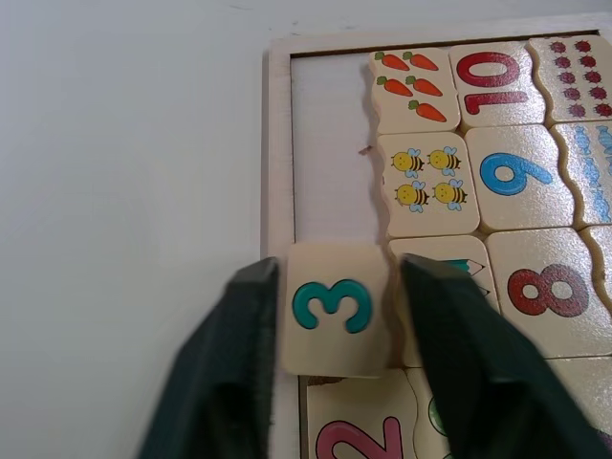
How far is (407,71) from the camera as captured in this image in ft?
0.439

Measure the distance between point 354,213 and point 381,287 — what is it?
0.026 meters

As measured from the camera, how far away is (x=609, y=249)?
0.106 metres

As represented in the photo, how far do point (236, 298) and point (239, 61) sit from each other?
0.348ft

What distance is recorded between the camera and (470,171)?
0.119 m

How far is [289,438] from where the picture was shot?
9.6 cm

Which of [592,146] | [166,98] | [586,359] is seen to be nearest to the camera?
[586,359]

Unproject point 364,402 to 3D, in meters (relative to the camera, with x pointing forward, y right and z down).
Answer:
(0.096, 0.015, 0.044)

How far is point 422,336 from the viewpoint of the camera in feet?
0.278

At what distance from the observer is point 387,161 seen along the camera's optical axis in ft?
0.400

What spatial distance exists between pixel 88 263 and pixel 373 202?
9.2 cm

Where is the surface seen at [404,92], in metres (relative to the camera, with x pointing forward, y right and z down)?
(0.131, 0.034, -0.048)

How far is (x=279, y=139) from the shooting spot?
129 millimetres

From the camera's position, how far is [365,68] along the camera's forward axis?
0.452 ft

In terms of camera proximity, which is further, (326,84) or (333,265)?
(326,84)

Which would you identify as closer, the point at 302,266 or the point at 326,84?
the point at 302,266

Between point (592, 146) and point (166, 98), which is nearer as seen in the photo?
point (592, 146)

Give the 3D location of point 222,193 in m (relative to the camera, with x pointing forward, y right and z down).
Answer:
(0.124, -0.028, -0.012)

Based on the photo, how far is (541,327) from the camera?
0.100m

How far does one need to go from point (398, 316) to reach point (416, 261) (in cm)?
2.0

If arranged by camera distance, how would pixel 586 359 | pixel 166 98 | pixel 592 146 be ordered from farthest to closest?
pixel 166 98, pixel 592 146, pixel 586 359

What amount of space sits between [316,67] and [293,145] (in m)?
0.035

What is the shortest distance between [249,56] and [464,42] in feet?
0.271
